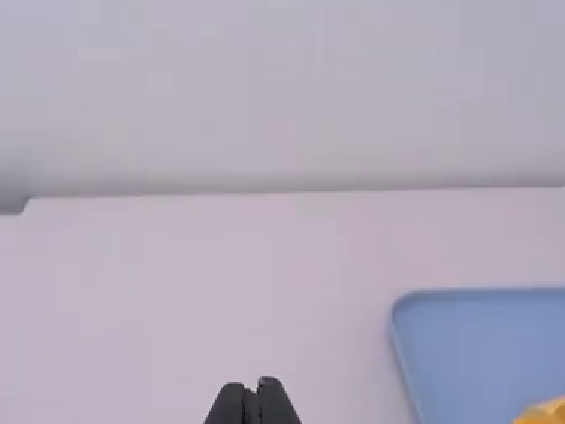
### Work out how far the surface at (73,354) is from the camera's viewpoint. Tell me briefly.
The surface at (73,354) has a depth from the camera of 39.1 cm.

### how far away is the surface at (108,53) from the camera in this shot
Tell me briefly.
Along the camera's viewing axis, the surface at (108,53) is 53.5 cm out.

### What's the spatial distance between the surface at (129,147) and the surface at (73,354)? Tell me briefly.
The surface at (129,147) and the surface at (73,354) are 25.2 cm apart.

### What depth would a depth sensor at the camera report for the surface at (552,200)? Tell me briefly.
The range from the camera to the surface at (552,200) is 58.8 cm.

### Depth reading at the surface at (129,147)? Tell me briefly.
The surface at (129,147) lies at roughly 58.2 cm from the camera.

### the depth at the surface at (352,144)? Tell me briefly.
The surface at (352,144) appears at a camera distance of 59.8 cm.

